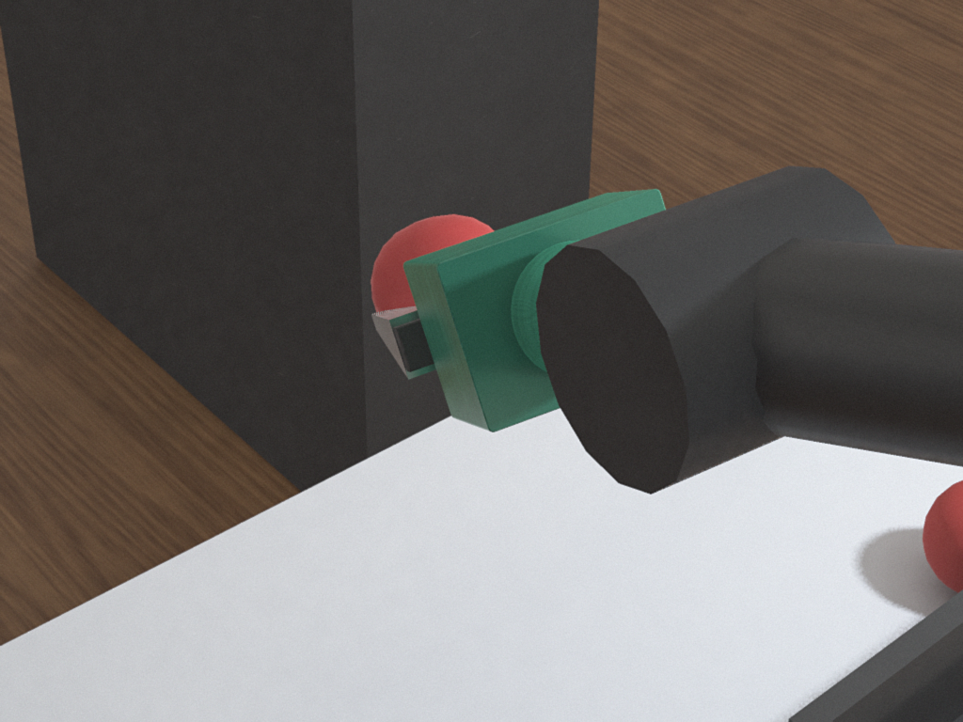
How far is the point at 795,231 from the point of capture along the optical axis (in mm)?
482

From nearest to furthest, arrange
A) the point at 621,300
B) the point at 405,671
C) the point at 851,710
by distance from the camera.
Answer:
the point at 621,300 < the point at 851,710 < the point at 405,671

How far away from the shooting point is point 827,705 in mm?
803

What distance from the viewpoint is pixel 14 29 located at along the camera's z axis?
2.33 metres

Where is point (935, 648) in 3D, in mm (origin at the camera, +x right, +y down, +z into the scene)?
(195, 124, 835)

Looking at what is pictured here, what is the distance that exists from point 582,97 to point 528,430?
975mm

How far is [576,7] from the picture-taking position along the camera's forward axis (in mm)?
1910

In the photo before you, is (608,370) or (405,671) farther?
(405,671)

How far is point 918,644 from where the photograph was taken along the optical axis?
2.727 feet

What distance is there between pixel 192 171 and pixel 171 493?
37.2cm

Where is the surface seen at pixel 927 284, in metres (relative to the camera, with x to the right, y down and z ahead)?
(0.103, -0.018, 0.446)

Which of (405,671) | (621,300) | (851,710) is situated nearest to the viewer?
(621,300)

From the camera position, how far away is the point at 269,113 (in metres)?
1.91

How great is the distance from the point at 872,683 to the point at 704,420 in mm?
384

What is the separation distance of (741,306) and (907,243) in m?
2.22

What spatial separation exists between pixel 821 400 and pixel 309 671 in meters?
0.50

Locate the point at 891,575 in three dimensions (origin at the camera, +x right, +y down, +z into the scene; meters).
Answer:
(0.206, 0.108, 0.972)

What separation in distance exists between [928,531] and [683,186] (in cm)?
181.2

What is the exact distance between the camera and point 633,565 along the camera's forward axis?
0.98 metres

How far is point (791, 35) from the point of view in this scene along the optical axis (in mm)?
3087

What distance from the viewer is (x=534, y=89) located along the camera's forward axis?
6.330ft

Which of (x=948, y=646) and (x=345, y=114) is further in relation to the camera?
(x=345, y=114)
